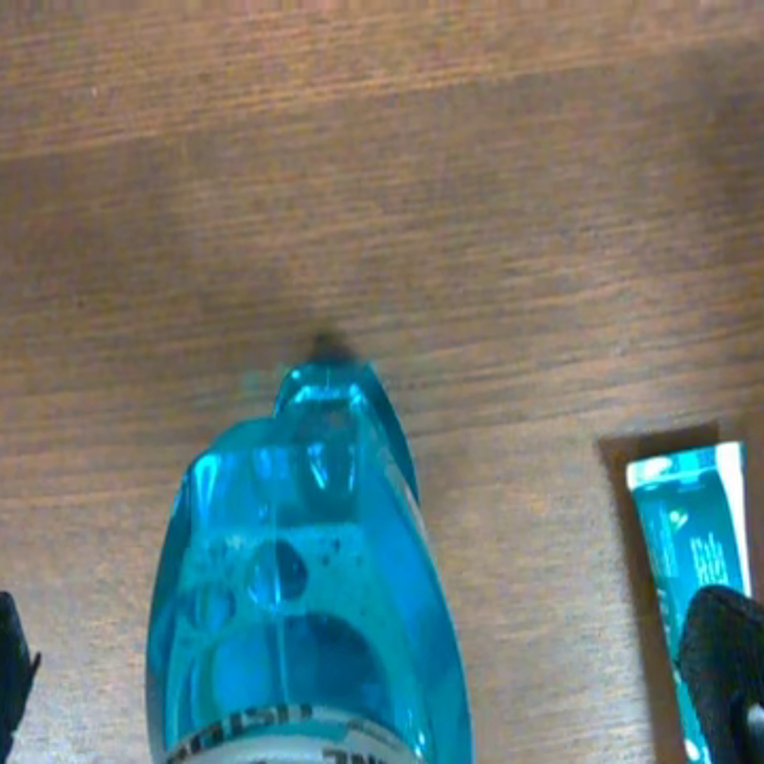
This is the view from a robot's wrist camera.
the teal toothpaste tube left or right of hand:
right
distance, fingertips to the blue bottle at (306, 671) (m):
0.029
